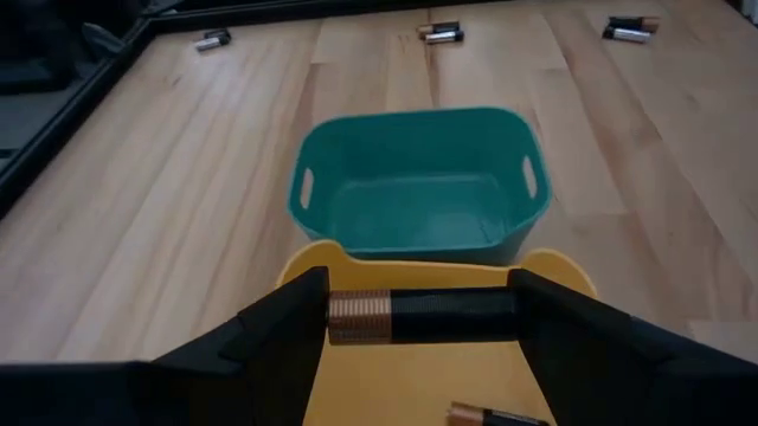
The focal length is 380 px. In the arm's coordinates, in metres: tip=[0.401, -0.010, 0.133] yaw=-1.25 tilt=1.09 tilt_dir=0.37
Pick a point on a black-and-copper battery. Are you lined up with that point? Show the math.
Black-and-copper battery: pixel (422, 318)
Where the gripper would land if it went straight down: (424, 412)
Gap right in the picture ≈ 0.001 m
Gap up in the picture ≈ -0.014 m, ignoring height (the point only appears above the landing spot because of the viewpoint)
Picture right, in the arm's axes = (cos(yaw), sin(yaw)) = (cos(-1.25), sin(-1.25)) = (0.315, -0.949)
Picture up, in the arm's axes = (-sin(yaw), cos(yaw)) = (0.949, 0.315)
Move = gap right × picture right + gap up × picture up = 0.001 × (0.315, -0.949) + (-0.014) × (0.949, 0.315) = (-0.013, -0.005) m
New position = tip + move = (0.401, -0.010) + (-0.013, -0.005) = (0.388, -0.015) m
Length of the move = √((-0.013)² + (-0.005)²) = 0.014 m
Lined up (within 0.02 m)? 0.014 < 0.02, so yes
